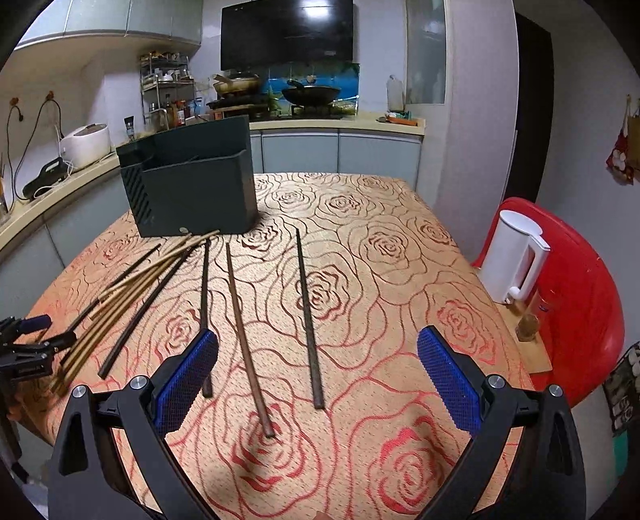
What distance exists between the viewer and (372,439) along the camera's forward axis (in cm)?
12.9

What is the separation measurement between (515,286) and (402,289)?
0.492 meters

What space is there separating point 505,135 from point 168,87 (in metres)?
1.823

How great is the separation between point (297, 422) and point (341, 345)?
2.91 inches

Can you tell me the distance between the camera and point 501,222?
1.623ft

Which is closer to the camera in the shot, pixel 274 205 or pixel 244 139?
pixel 244 139

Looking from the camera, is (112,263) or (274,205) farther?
(274,205)

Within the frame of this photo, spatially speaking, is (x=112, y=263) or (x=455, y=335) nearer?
(x=455, y=335)

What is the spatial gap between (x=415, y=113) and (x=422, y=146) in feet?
0.817

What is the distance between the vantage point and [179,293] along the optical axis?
0.785 ft

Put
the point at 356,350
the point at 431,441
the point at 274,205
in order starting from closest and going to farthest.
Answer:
1. the point at 431,441
2. the point at 356,350
3. the point at 274,205

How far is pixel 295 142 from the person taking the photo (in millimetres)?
1053

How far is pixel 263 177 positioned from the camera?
563 millimetres

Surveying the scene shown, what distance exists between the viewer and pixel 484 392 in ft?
0.202

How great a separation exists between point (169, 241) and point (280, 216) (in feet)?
0.599

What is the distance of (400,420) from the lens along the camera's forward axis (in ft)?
0.453

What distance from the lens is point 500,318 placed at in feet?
0.678

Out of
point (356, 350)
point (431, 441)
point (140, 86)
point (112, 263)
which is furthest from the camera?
point (140, 86)

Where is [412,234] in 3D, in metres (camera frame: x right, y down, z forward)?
(0.134, -0.037, 0.343)

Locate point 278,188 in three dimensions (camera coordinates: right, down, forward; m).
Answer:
(-0.087, -0.150, 0.502)

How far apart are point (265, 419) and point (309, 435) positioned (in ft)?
0.102

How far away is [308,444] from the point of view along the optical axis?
126 mm

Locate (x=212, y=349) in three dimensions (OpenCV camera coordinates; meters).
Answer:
(-0.051, 0.042, 0.105)
